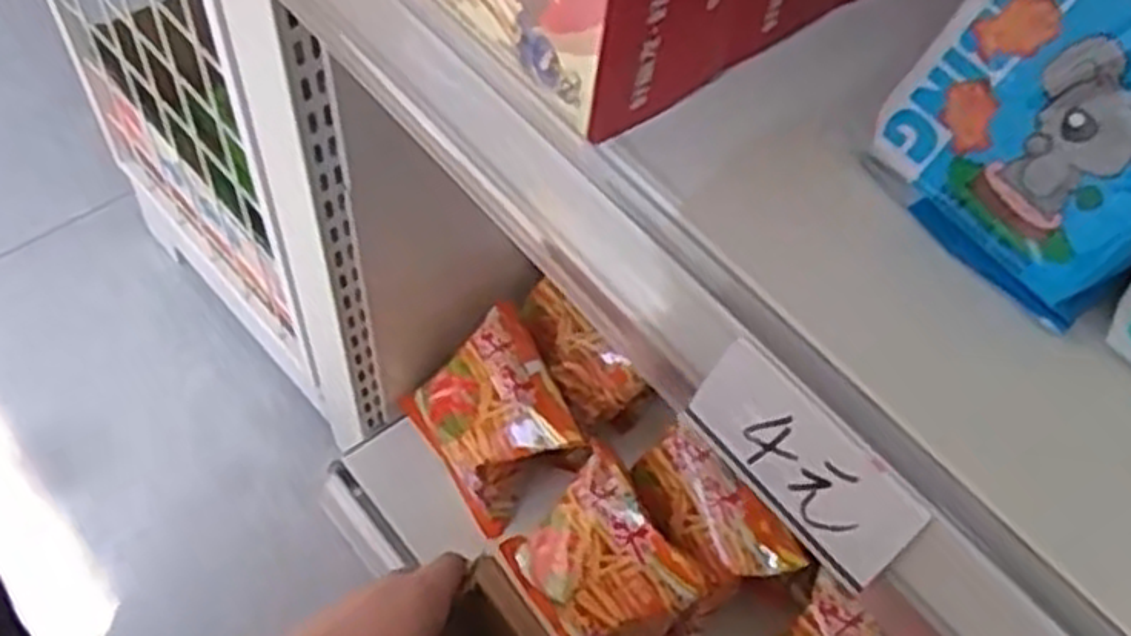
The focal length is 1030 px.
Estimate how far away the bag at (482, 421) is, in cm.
79.7
